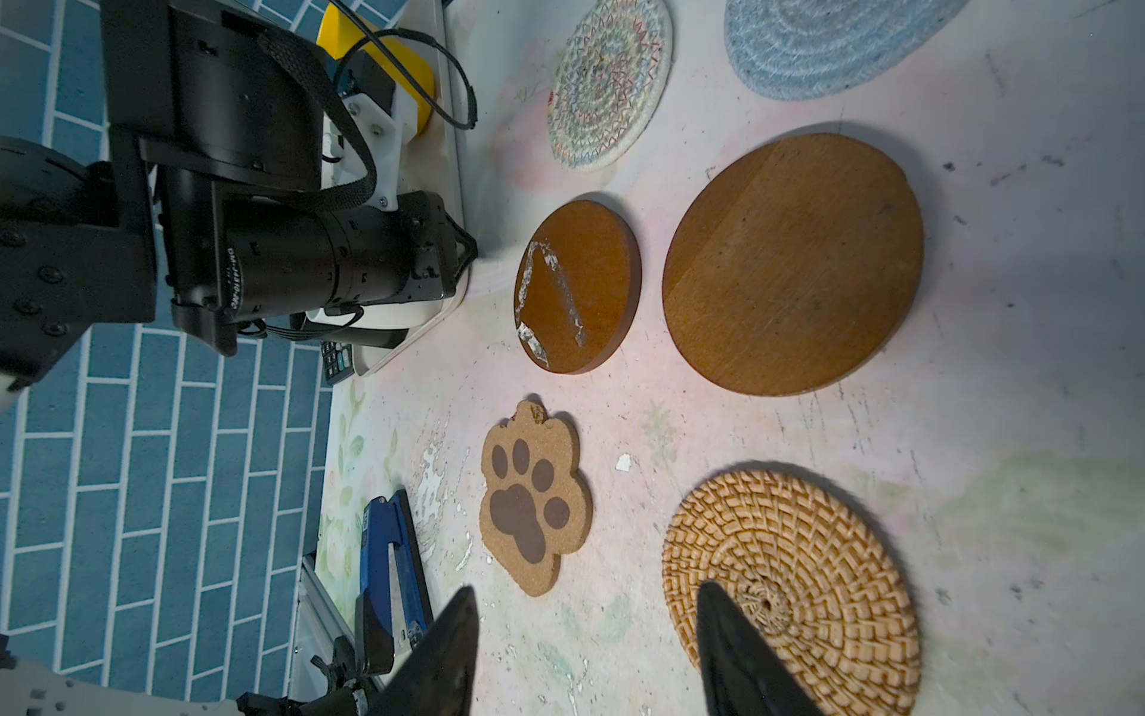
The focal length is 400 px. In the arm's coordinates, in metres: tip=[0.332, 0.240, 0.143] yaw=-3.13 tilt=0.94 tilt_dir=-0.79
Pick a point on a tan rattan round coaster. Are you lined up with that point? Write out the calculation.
Tan rattan round coaster: pixel (761, 533)
Spot straight below the gripper: (766, 524)
Offset right in the picture ≈ -0.003 m
Offset up in the picture ≈ -0.005 m
Picture right, in the arm's axes = (cos(yaw), sin(yaw)) = (cos(-3.13), sin(-3.13)) = (-1.000, -0.012)
Picture up, in the arm's axes = (-sin(yaw), cos(yaw)) = (0.012, -1.000)
Move = offset right * picture right + offset up * picture up = -0.003 * (-1.000, -0.012) + (-0.005) * (0.012, -1.000) = (0.003, 0.005) m
Target = tip + move = (0.332, 0.240) + (0.003, 0.005) = (0.335, 0.245) m
Length of the move = sqrt(0.003^2 + 0.005^2) = 0.006 m
Lined up (within 0.02 m)? 0.006 < 0.02, so yes
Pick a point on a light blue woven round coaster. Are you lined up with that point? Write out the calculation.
Light blue woven round coaster: pixel (805, 48)
Spot straight below the gripper: (766, 524)
Offset right in the picture ≈ 0.034 m
Offset up in the picture ≈ 0.201 m
Picture right, in the arm's axes = (cos(yaw), sin(yaw)) = (cos(-3.13), sin(-3.13)) = (-1.000, -0.012)
Picture up, in the arm's axes = (-sin(yaw), cos(yaw)) = (0.012, -1.000)
Move = offset right * picture right + offset up * picture up = 0.034 * (-1.000, -0.012) + 0.201 * (0.012, -1.000) = (-0.032, -0.201) m
Target = tip + move = (0.332, 0.240) + (-0.032, -0.201) = (0.300, 0.039) m
Length of the move = sqrt((-0.032)^2 + (-0.201)^2) = 0.204 m
Lined up (within 0.02 m)? 0.204 >= 0.02, so no
